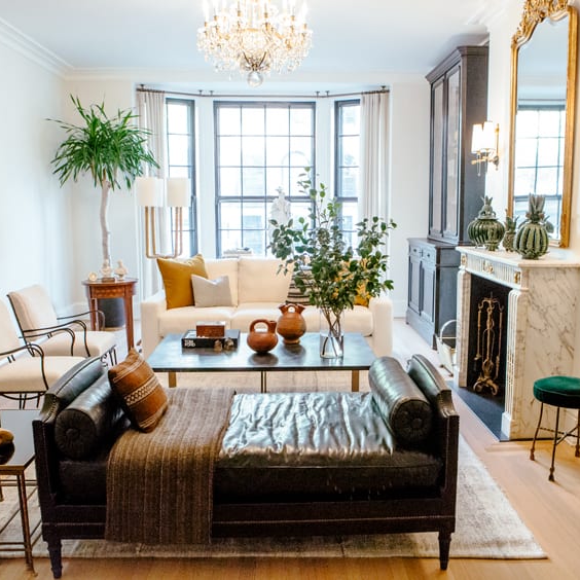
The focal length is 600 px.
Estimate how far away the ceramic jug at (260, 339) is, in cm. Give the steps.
Edges: (262, 318), (262, 355)
Actual size ≈ 22.7 cm
Size in pixels = 355 - 318 = 37 px
Distance = focal length × actual size / size in pixels = 600 × 22.7 / 37 = 368.1 cm
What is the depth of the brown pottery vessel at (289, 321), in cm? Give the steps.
Edges: (291, 303), (291, 344)
Actual size ≈ 27.2 cm
Size in pixels = 344 - 303 = 41 px
Distance = focal length × actual size / size in pixels = 600 × 27.2 / 41 = 398.0 cm
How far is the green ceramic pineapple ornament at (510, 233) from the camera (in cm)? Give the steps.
Edges: (511, 216), (507, 251)
Actual size ≈ 24.1 cm
Size in pixels = √((511 - 507)² + (251 - 216)²) = 35 px
Distance = focal length × actual size / size in pixels = 600 × 24.1 / 35 = 413.1 cm
